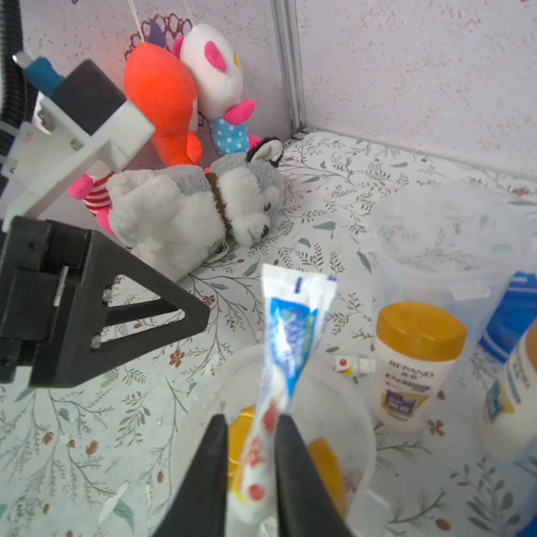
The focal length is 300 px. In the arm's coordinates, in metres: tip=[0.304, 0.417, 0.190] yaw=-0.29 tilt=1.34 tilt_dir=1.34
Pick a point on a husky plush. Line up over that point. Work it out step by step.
Husky plush: at (198, 208)
Spot straight below the gripper: below the image
Gap right in the image ≈ -0.090 m
Gap up in the image ≈ 0.285 m
Image right, in the arm's axes = (cos(yaw), sin(yaw)) = (cos(-0.29), sin(-0.29)) = (0.958, -0.286)
Image up, in the arm's axes = (-sin(yaw), cos(yaw)) = (0.286, 0.958)
Move = gap right · image right + gap up · image up = -0.090 · (0.958, -0.286) + 0.285 · (0.286, 0.958) = (-0.005, 0.299) m
Goal = tip + move = (0.304, 0.417) + (-0.005, 0.299) = (0.299, 0.716) m
Distance to move = √((-0.005)² + 0.299²) = 0.299 m
Lined up before the move (within 0.02 m)? 0.299 ≥ 0.02, so no
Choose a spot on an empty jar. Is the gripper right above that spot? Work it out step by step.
Empty jar: at (448, 233)
Spot straight below the gripper: below the image
Gap right in the image ≈ 0.113 m
Gap up in the image ≈ 0.111 m
Image right, in the arm's axes = (cos(yaw), sin(yaw)) = (cos(-0.29), sin(-0.29)) = (0.958, -0.286)
Image up, in the arm's axes = (-sin(yaw), cos(yaw)) = (0.286, 0.958)
Move = gap right · image right + gap up · image up = 0.113 · (0.958, -0.286) + 0.111 · (0.286, 0.958) = (0.140, 0.074) m
Goal = tip + move = (0.304, 0.417) + (0.140, 0.074) = (0.444, 0.491) m
Distance to move = √(0.140² + 0.074²) = 0.158 m
Lined up (within 0.02 m)? 0.158 ≥ 0.02, so no
